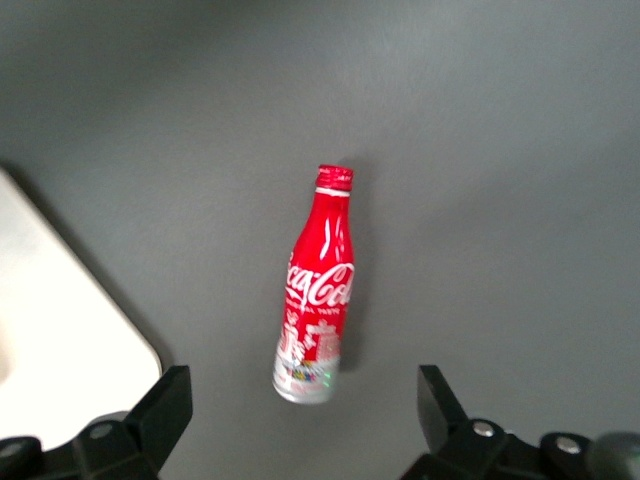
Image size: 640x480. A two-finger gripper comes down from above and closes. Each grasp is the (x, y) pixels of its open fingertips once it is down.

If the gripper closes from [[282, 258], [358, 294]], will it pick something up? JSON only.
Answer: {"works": true}

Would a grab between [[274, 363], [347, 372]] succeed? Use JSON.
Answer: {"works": false, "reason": "off_balance"}

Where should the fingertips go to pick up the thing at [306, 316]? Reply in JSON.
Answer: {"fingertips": [[277, 275], [364, 290]]}

